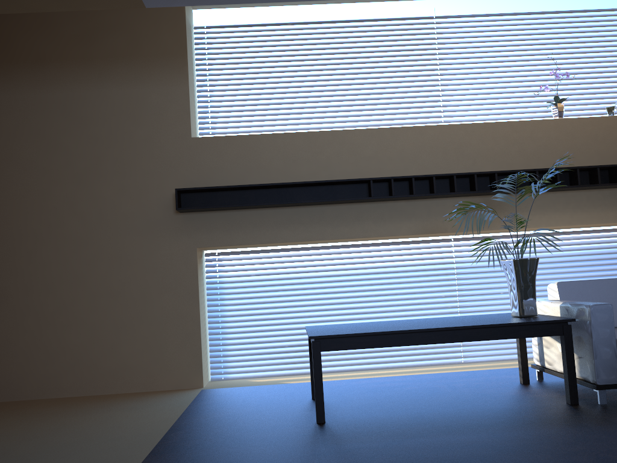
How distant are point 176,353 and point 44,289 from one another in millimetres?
1462

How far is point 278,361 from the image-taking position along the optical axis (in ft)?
18.8

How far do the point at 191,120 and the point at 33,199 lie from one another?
1780 millimetres

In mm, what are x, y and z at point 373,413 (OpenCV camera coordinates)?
(476, 1220, 3887)

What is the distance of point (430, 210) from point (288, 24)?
2620 mm

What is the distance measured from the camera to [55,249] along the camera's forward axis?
5.36 metres

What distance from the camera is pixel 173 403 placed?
4.68 metres

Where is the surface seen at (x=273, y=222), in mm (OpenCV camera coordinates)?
(-360, -233, 5456)

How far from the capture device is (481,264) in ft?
19.3

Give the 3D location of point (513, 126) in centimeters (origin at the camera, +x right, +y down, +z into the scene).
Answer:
(216, -125, 562)

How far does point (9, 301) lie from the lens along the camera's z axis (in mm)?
5308

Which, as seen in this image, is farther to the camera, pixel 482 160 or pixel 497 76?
pixel 497 76

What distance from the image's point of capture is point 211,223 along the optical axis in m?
5.43

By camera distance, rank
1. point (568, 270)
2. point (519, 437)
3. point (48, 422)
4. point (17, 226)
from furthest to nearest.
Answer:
point (568, 270)
point (17, 226)
point (48, 422)
point (519, 437)

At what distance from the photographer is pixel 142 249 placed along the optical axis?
539 cm

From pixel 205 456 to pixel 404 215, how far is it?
325cm

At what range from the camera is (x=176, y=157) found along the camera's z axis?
5.47 metres

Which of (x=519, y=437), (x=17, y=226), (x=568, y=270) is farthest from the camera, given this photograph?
(x=568, y=270)

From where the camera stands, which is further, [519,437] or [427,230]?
[427,230]

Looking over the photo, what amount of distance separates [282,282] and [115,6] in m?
3.08

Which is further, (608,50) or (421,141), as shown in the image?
(608,50)

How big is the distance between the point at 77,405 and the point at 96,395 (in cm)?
44

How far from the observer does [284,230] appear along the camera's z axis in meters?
5.46
